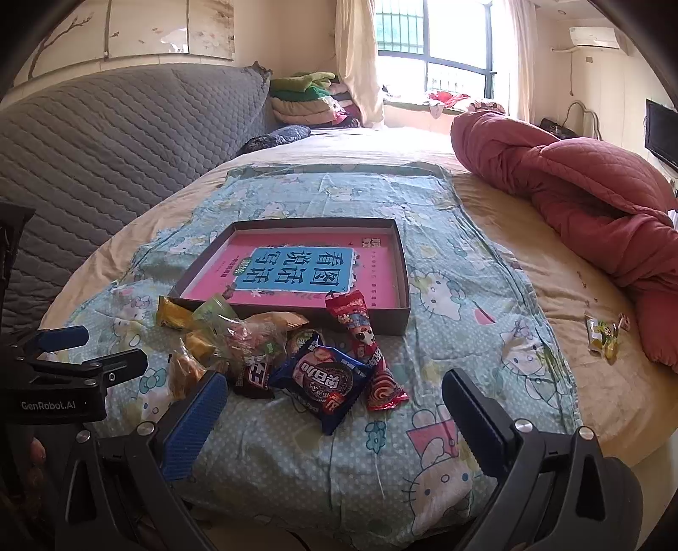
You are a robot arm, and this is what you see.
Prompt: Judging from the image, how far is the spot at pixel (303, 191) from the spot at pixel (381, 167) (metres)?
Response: roughly 0.276 m

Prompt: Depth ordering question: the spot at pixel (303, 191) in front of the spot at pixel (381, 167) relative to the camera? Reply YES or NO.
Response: YES

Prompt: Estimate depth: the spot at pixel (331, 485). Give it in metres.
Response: roughly 0.164 m

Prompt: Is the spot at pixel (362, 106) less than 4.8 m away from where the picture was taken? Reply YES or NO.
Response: YES

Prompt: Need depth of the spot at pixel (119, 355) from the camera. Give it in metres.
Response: roughly 0.117 m

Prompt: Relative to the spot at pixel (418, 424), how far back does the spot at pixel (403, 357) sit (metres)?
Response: roughly 0.057 m

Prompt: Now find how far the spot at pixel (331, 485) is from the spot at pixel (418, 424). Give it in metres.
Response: roughly 0.088 m

